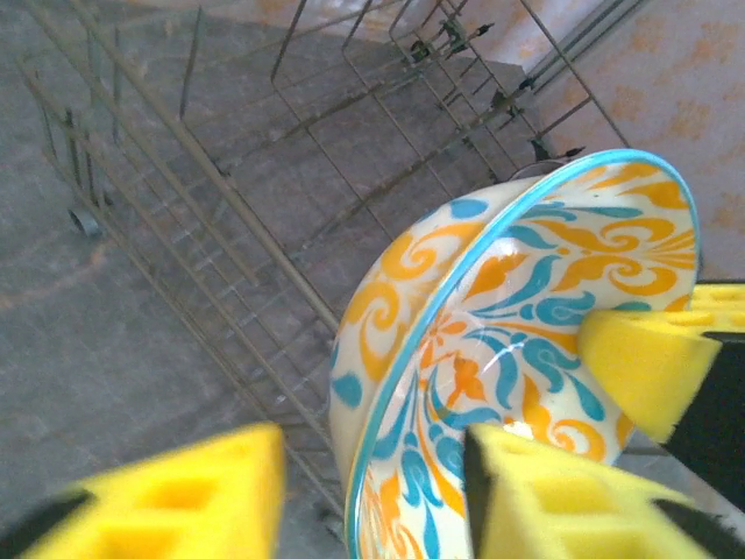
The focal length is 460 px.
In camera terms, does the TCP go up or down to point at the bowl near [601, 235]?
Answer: up
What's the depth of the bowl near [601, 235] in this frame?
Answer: 13.0 centimeters
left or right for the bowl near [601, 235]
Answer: right
